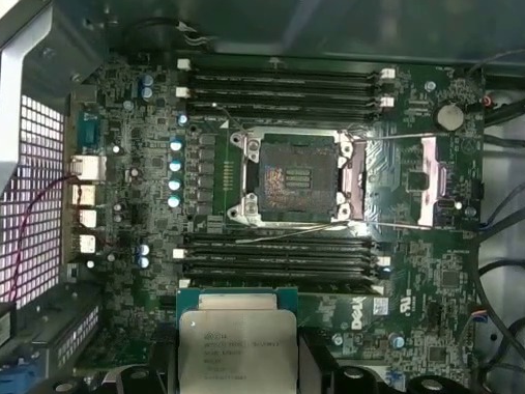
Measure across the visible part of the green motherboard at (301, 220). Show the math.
Physical span ≈ 28.7 cm
Endpoints: (96, 211), (475, 229)
Span in the image = √((475 − 96)² + (229 − 211)²) = 379 px
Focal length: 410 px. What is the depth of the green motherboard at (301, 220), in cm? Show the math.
Depth = focal length × physical span / span in the image = 410 × 28.7 / 379 = 31.0 cm
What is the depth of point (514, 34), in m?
0.251
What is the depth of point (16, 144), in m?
0.172
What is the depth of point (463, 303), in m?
0.314
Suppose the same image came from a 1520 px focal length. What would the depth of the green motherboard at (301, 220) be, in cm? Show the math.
Depth = focal length × physical span / span in the image = 1520 × 28.7 / 379 = 115.1 cm
